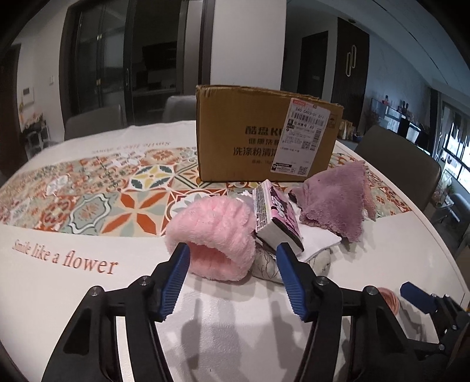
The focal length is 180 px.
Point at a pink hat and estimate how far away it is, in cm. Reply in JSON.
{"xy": [211, 235], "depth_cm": 12.2}
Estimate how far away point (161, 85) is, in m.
2.840
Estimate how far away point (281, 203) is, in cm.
17.5
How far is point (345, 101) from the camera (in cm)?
200.1
